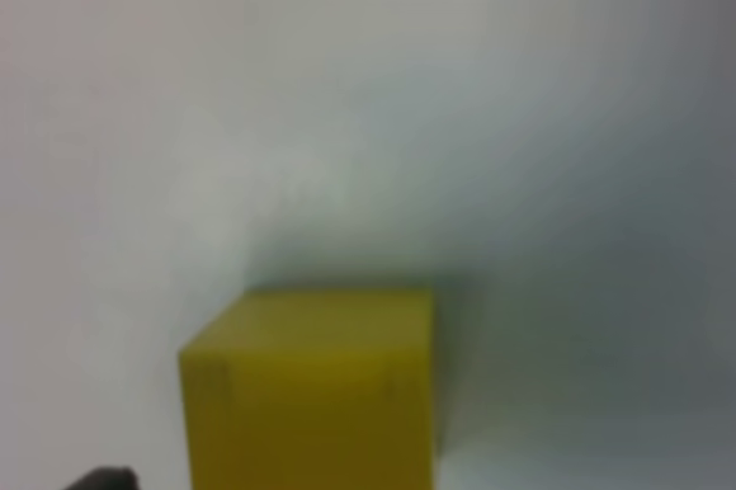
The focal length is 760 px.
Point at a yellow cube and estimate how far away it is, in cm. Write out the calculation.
Pixel: (311, 433)
Opposite edges: (186, 432), (434, 430)
Size in the image = √((434 - 186)² + (432 - 430)²) = 248 px
Physical size ≈ 4.0 cm
Depth = focal length × physical size / size in the image = 760 × 4.0 / 248 = 12.3 cm
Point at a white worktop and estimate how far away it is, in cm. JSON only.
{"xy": [571, 187], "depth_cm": 14.5}
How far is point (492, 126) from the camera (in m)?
0.143
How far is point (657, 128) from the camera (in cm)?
14.1
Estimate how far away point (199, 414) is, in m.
0.122
